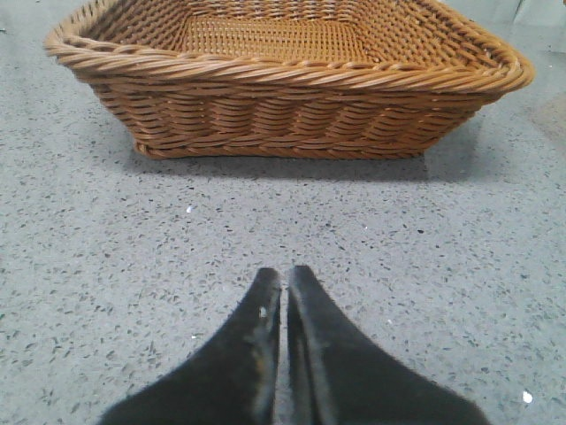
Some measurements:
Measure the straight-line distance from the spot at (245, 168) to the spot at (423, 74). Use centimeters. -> 10.6 centimeters
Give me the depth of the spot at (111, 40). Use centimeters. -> 26.3 centimeters
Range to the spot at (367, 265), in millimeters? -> 191 millimeters
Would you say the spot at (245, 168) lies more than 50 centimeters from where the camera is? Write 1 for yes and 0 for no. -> 0
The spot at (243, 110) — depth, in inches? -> 8.6 inches
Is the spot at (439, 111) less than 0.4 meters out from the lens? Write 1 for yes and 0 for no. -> 1
